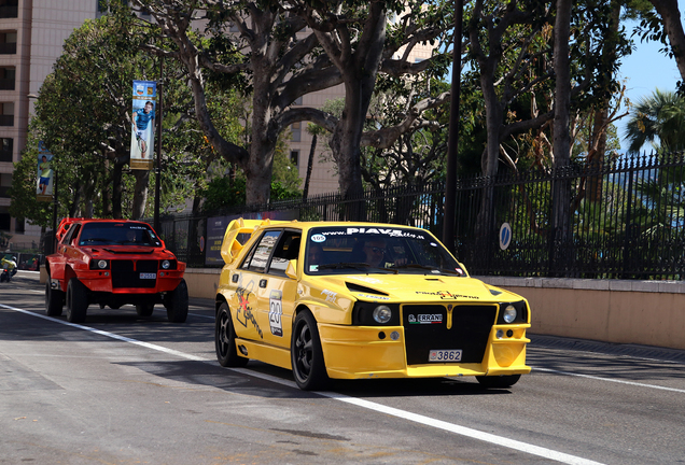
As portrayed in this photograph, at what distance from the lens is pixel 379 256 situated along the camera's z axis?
8.67 m

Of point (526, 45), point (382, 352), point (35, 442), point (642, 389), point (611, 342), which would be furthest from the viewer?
point (526, 45)

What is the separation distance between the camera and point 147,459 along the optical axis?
530cm

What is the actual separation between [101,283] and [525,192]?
7.72 m

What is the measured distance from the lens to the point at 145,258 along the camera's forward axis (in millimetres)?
16656

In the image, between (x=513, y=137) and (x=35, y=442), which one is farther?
(x=513, y=137)

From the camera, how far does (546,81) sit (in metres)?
29.0

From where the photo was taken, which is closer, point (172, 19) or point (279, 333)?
point (279, 333)

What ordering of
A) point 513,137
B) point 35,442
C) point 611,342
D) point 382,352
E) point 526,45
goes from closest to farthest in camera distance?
point 35,442, point 382,352, point 611,342, point 526,45, point 513,137

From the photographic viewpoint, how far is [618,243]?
1450 centimetres

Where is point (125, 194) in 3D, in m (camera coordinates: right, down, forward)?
(-14.81, -2.61, 63.78)

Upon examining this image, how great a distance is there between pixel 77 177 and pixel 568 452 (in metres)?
52.2

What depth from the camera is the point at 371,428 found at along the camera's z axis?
6.26 metres

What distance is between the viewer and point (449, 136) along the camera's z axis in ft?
59.3

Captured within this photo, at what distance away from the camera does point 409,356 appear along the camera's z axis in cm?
753

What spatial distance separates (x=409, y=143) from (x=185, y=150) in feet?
37.4

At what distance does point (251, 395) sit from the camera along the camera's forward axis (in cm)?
777

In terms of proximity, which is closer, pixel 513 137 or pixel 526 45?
pixel 526 45

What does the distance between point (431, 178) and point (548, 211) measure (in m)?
27.4

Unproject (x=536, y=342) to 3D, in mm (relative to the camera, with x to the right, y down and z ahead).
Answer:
(3036, 1724, 14594)

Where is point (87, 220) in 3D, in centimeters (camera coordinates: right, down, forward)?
(-488, -24, 1789)

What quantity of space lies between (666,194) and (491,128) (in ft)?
31.3

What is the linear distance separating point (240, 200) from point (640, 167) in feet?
80.7
